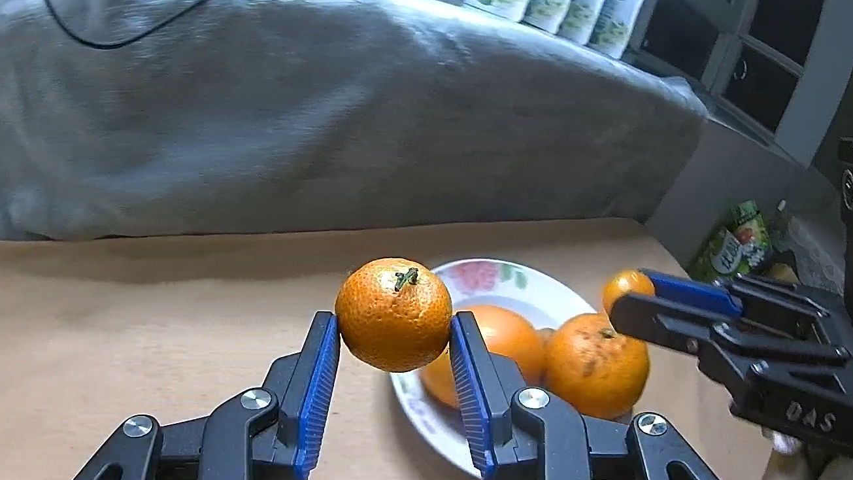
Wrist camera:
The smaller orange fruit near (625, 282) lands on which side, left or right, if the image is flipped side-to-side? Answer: Left.
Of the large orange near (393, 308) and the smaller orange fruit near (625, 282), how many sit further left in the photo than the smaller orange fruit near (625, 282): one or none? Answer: One.
